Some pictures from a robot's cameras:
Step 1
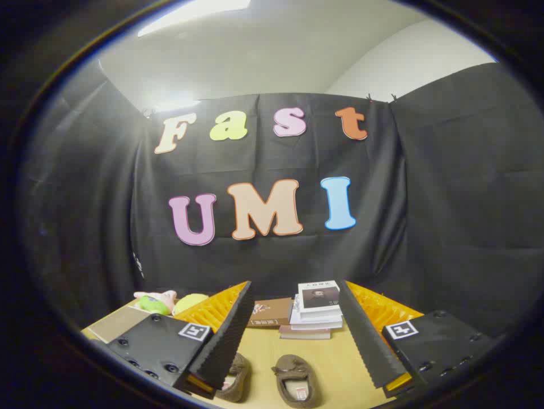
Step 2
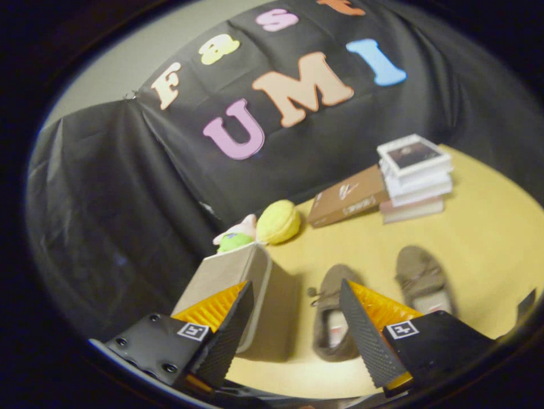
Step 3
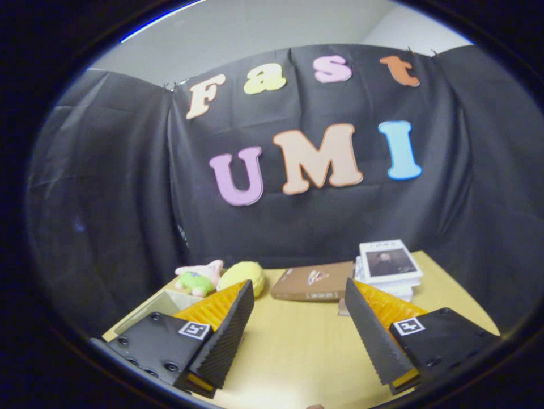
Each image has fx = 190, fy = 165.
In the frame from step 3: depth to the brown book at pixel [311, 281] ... 52 cm
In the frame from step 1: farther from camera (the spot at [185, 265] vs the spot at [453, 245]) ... the spot at [185, 265]
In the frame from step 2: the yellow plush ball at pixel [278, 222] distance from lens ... 60 cm
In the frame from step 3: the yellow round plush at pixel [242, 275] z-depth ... 57 cm
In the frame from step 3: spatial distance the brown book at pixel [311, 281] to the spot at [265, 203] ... 50 cm
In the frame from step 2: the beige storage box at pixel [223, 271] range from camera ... 35 cm
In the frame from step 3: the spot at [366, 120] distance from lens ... 68 cm
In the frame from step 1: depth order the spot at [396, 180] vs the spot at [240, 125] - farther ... the spot at [240, 125]
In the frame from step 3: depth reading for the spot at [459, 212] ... 55 cm
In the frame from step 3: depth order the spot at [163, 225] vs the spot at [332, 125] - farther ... the spot at [163, 225]
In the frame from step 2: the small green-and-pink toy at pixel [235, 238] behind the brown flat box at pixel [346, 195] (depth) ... 14 cm
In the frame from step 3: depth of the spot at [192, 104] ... 94 cm
